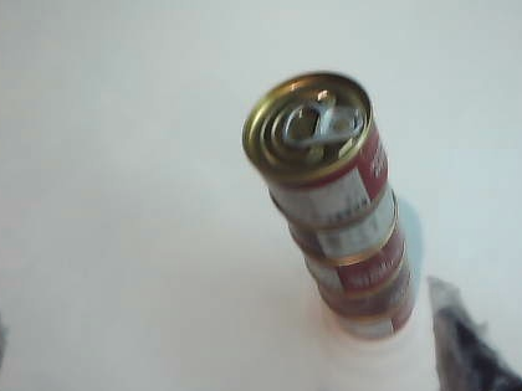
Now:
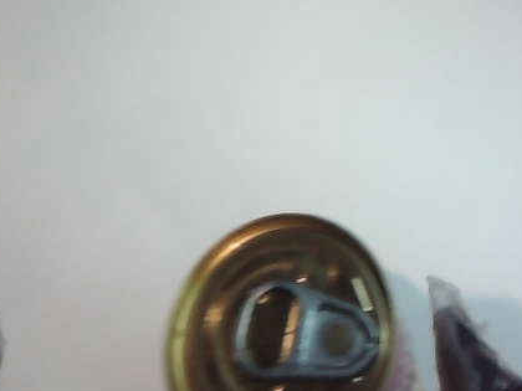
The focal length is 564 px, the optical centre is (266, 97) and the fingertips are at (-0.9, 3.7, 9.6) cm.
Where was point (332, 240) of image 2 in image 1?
[339, 86]
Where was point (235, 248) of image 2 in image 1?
[285, 90]
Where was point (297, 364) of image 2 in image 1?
[317, 136]
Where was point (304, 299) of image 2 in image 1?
[322, 110]
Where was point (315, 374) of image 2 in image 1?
[327, 139]
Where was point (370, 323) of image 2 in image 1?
[358, 117]
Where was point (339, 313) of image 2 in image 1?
[342, 113]
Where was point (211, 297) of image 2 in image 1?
[269, 115]
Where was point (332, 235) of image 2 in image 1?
[339, 82]
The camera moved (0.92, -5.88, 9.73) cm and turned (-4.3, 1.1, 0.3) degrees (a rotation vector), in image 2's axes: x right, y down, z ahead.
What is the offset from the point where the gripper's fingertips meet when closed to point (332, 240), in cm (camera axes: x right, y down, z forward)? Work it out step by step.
In image 1: (339, 86)
Lens distortion: small
Without the rotation = (339, 86) rotated by (4.3, -1.1, -0.3) degrees = (328, 43)
Parallax in y = 43 - 240 = -197 px
Pixels from centre = 43 - 97 = -54 px
Depth = (focal length · move down - pixels from centre · move ahead) / parallax = (564 · (-5.88) - (-54) · 9.73) / (-197) = (-3316.32 - (-525.42)) / (-197) = -2790.9 / (-197) = 14.2 cm
Right of the camera = (x - centre x) · depth / focal length = (332 - 266) · 14.2 / 564 = 1.7 cm
Down from the camera = (y - centre y) · depth / focal length = (240 - 97) · 14.2 / 564 = 3.6 cm
Offset = (right, down, depth) - fingertips = (1.7, 3.6, 14.2) - (-0.9, 3.7, 9.6) = (2.6, -0.1, 4.6) cm
Between the fingers? no
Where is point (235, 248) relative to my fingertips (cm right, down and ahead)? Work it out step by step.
In image 1: (285, 90)
Lens distortion: small
Without the rotation = (285, 90) rotated by (4.3, -1.1, -0.3) degrees = (274, 47)
Parallax in y = 47 - 248 = -201 px
Pixels from centre = 47 - 97 = -50 px
Depth = (focal length · move down - pixels from centre · move ahead) / parallax = (564 · (-5.88) - (-50) · 9.73) / (-201) = (-3316.32 - (-486.5)) / (-201) = -2829.82 / (-201) = 14.1 cm
Right of the camera = (x - centre x) · depth / focal length = (235 - 266) · 14.1 / 564 = -0.8 cm
Down from the camera = (y - centre y) · depth / focal length = (248 - 97) · 14.1 / 564 = 3.8 cm
Offset = (right, down, depth) - fingertips = (-0.8, 3.8, 14.1) - (-0.9, 3.7, 9.6) = (0.1, 0.1, 4.5) cm
Between the fingers? no
